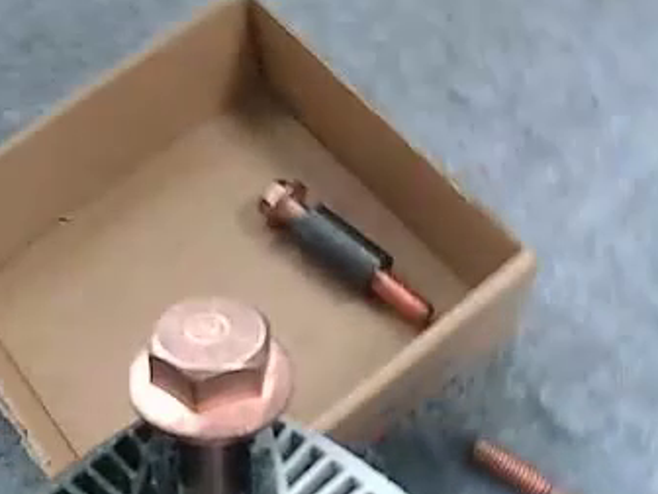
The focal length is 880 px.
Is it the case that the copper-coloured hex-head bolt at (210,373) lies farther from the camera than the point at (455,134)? Nope
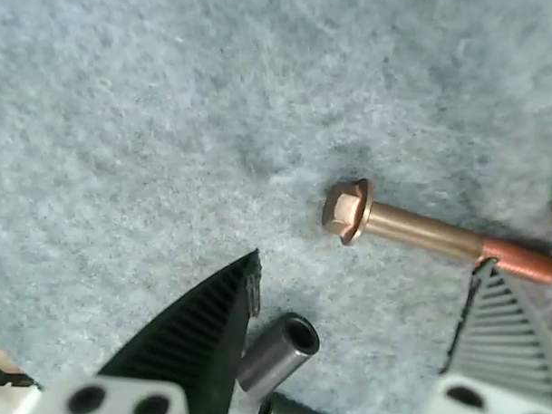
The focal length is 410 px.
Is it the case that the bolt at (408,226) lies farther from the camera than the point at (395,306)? Nope
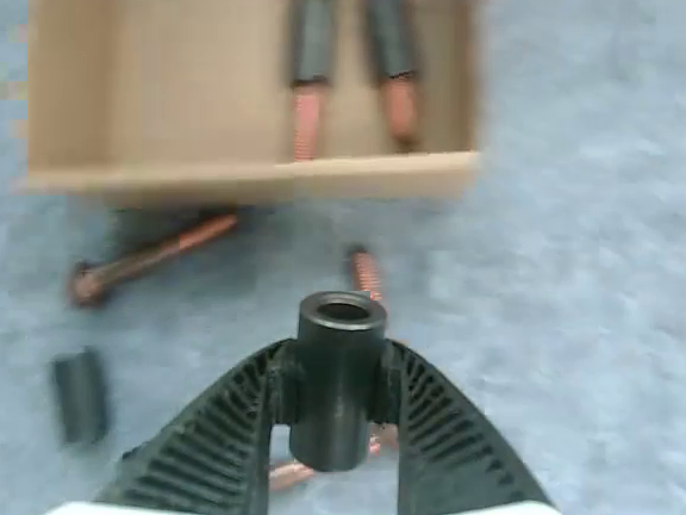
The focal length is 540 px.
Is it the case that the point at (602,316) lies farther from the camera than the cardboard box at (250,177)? Yep
